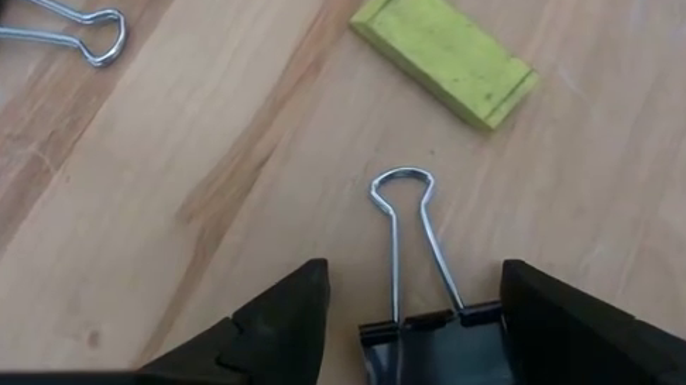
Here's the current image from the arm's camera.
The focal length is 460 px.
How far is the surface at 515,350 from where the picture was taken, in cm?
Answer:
9.6 cm
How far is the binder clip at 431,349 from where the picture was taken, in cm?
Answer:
10.0 cm
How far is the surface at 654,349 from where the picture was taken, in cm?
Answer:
6.1 cm
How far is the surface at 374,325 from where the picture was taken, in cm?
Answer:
10.4 cm
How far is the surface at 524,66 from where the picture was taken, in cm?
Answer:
11.4 cm
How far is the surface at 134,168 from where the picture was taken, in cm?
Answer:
11.7 cm
